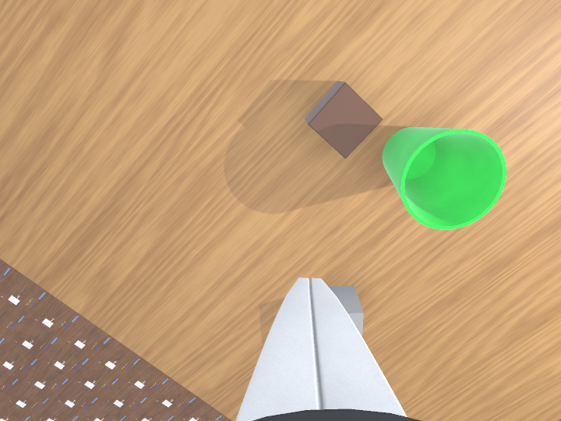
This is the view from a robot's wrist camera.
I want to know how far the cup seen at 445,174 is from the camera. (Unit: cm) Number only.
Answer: 37.5
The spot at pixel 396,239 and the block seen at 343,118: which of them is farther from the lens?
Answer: spot at pixel 396,239
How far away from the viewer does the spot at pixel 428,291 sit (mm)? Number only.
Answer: 462
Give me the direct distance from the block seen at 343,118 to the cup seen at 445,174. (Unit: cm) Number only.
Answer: 12.5
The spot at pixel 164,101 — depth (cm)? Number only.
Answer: 38.2
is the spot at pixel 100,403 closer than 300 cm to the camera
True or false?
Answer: true
